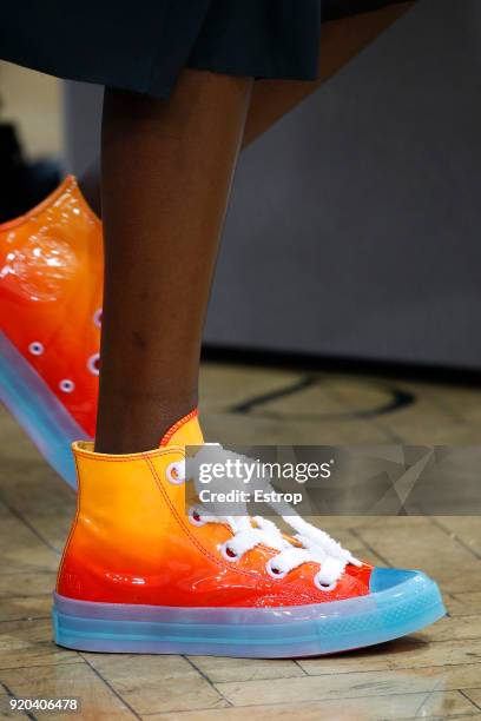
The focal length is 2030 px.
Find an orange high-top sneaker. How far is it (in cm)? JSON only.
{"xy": [212, 571], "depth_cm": 147.4}
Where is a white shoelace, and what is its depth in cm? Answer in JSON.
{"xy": [278, 542], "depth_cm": 150.0}
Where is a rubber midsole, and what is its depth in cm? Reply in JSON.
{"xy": [248, 623], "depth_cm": 146.3}
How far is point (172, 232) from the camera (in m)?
1.44
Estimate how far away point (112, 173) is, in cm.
144.5
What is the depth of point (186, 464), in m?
1.47
